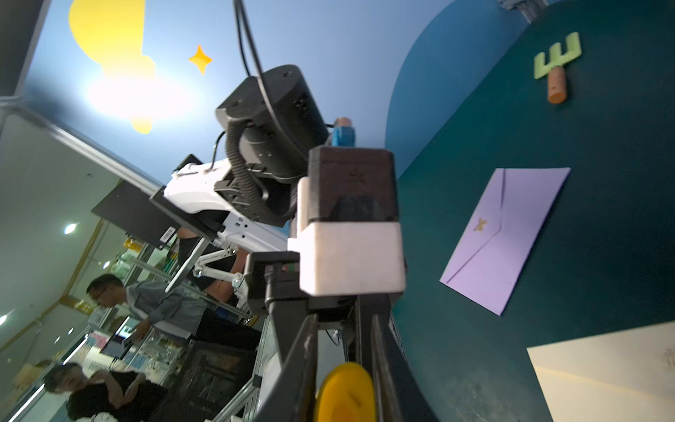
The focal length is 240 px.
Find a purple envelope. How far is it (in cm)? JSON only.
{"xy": [481, 273], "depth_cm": 35.8}
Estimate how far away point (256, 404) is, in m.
0.680
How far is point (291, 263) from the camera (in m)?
0.151
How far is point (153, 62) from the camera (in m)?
0.583
